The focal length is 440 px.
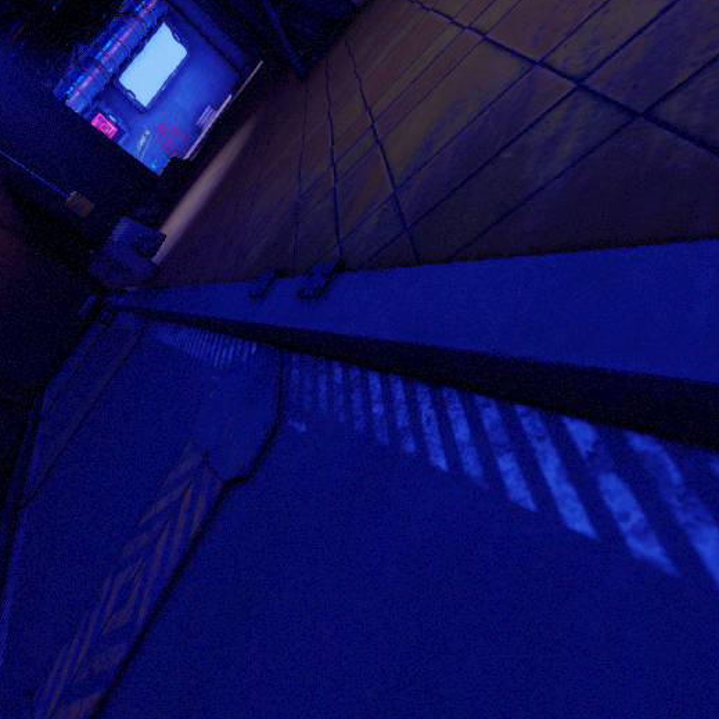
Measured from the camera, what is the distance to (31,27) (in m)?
18.0

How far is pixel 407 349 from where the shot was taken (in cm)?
165

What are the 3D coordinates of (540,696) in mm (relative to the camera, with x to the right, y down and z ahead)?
(367, 685, 976)

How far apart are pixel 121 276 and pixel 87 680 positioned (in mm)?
9252

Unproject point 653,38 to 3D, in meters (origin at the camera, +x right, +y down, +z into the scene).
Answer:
(1.05, -1.16, 1.59)

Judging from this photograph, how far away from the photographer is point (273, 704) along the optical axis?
4.69 ft

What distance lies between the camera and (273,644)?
155cm

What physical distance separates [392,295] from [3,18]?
2611cm

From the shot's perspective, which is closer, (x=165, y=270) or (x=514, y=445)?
(x=514, y=445)

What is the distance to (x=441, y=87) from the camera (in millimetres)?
2779

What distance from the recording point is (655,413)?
103cm

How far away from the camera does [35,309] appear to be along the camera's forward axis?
13889 millimetres

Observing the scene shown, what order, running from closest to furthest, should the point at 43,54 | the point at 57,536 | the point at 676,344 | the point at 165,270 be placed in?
the point at 676,344
the point at 57,536
the point at 165,270
the point at 43,54

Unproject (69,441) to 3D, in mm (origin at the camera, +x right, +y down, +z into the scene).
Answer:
(-4116, 1142, 6124)

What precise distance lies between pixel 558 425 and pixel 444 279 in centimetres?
68

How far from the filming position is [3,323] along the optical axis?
13.5 meters

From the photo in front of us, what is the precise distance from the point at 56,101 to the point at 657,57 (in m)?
21.4

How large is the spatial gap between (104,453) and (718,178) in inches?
197

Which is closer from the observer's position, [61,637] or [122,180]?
[61,637]

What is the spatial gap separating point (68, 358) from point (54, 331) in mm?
1288

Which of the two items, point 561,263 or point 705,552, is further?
point 561,263

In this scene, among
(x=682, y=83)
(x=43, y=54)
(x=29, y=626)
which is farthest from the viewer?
(x=43, y=54)

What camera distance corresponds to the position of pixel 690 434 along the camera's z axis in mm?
1001
